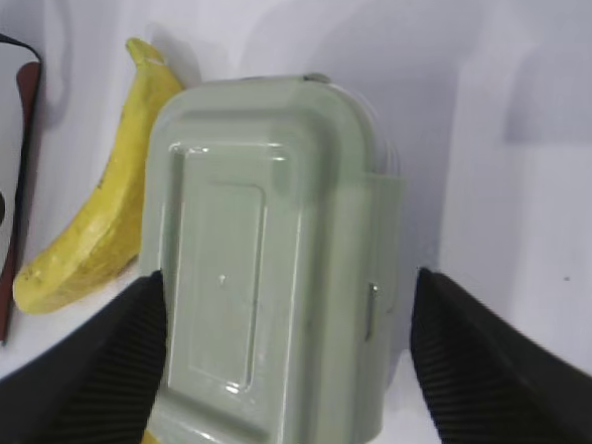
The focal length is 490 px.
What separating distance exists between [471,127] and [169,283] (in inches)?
5.06

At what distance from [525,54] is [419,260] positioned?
0.275 ft

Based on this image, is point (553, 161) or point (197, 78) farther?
point (197, 78)

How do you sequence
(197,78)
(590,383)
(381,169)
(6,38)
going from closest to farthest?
(590,383), (381,169), (197,78), (6,38)

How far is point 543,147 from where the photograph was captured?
0.171 meters

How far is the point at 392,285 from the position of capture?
161mm

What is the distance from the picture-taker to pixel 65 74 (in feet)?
1.106

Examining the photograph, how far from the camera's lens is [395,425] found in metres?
0.203

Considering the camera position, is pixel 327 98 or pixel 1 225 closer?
pixel 327 98

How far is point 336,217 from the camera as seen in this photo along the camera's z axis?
15.1 centimetres

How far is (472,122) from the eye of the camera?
0.184 meters

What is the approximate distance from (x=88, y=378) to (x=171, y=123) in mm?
127

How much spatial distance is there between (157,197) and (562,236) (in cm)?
14.6

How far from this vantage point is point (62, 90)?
339 millimetres

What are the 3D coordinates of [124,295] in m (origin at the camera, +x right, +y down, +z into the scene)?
(-0.036, 0.015, 0.104)

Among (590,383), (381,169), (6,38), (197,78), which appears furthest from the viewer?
(6,38)

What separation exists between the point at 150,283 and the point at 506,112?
0.138m

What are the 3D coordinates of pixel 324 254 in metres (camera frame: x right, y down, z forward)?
(0.009, 0.010, 0.153)

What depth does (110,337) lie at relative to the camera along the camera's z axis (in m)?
0.088

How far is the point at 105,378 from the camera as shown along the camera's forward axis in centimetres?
8.6

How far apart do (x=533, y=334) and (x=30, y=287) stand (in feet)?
0.885

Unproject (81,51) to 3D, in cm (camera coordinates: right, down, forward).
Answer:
(-14.3, -11.4, 32.6)

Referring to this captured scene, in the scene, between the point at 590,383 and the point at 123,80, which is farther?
the point at 123,80
